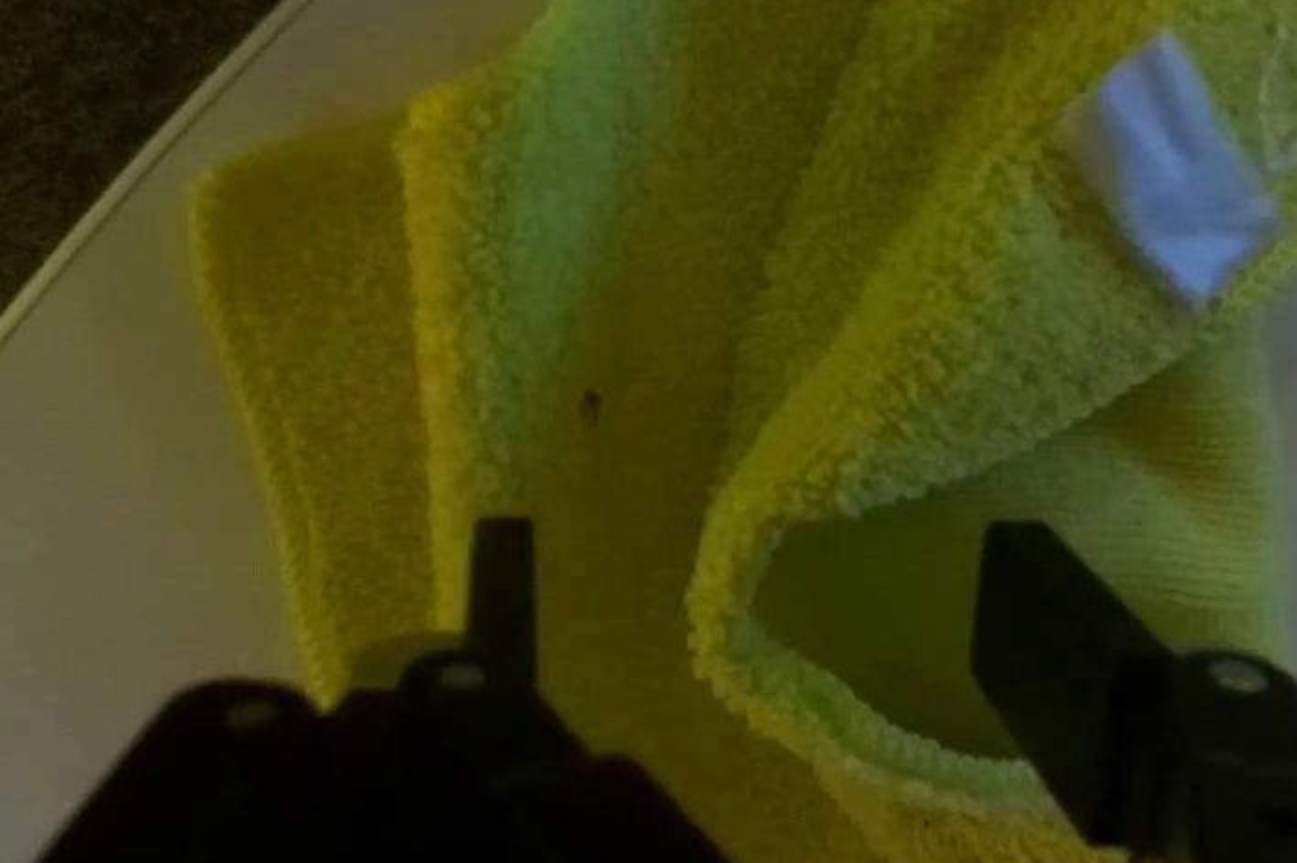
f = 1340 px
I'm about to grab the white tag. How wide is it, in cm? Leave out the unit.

1.7

